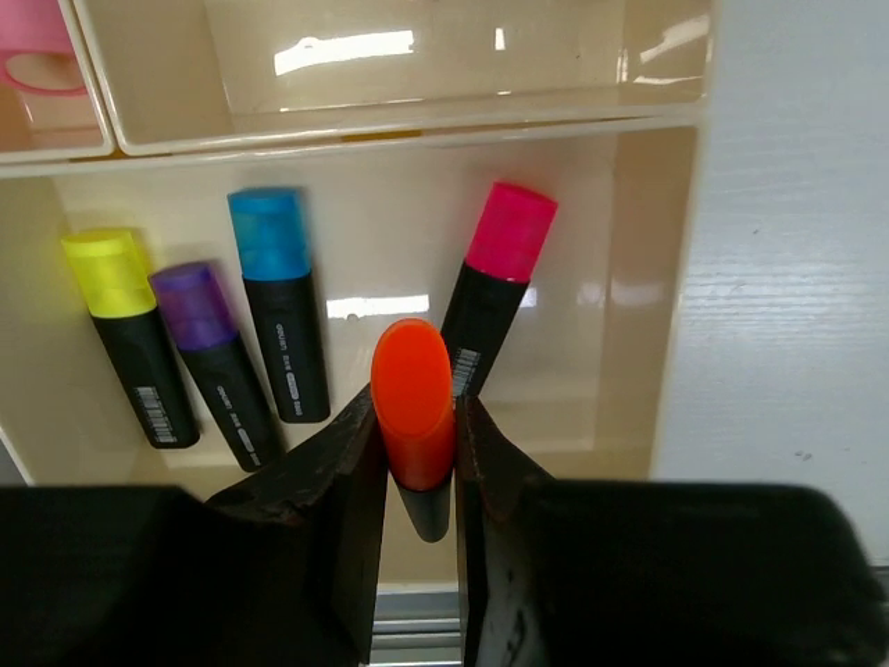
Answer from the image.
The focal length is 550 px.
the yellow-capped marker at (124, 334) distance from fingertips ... 14.7 cm
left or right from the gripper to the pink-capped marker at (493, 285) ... Right
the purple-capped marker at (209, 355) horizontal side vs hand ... Left
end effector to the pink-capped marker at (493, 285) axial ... 6.7 cm
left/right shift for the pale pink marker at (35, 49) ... Left: 11.2 cm
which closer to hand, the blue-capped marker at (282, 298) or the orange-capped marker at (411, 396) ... The orange-capped marker
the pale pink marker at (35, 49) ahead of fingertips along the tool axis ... 8.0 cm
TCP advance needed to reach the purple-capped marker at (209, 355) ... 5.6 cm
